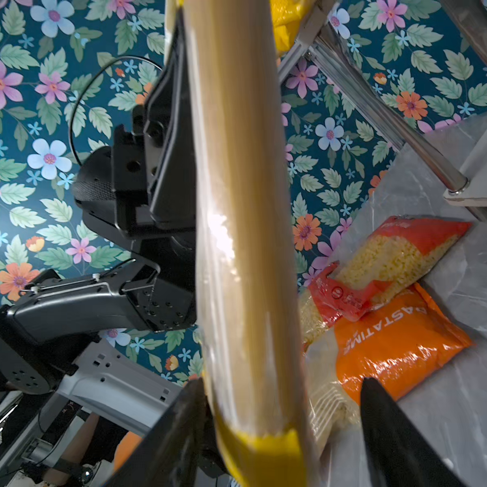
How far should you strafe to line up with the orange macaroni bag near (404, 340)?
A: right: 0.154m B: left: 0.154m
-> A: right: 0.154m
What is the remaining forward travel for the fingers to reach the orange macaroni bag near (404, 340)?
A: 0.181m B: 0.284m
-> A: 0.181m
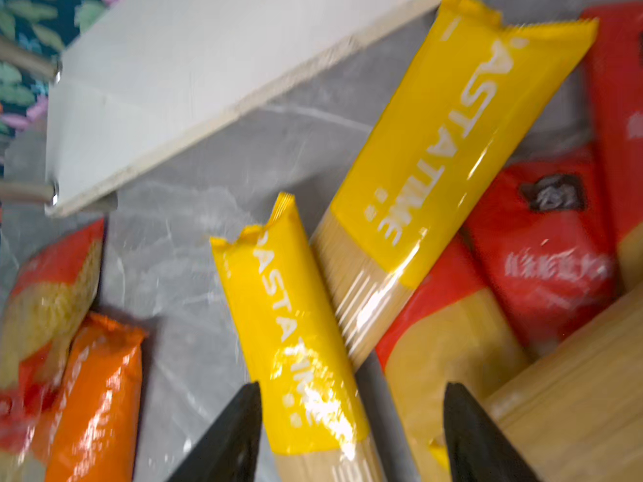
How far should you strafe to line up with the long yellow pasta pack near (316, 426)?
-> left: 0.020m
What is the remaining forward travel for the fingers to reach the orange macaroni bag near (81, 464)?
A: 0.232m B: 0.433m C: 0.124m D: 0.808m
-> C: 0.124m
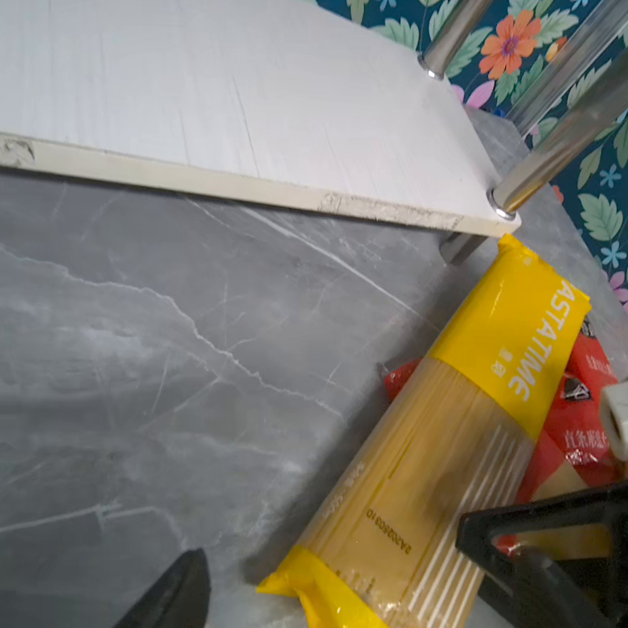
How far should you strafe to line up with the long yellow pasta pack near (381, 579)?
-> right: 0.008m
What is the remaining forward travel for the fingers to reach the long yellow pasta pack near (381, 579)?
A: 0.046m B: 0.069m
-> B: 0.069m
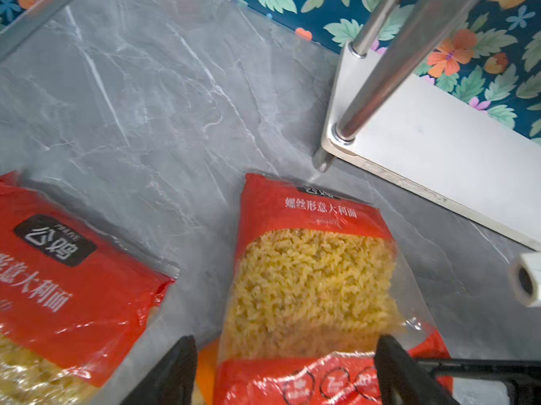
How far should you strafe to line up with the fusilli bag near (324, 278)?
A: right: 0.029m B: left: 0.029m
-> A: right: 0.029m
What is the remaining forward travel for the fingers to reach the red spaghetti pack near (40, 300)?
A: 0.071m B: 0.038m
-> A: 0.071m
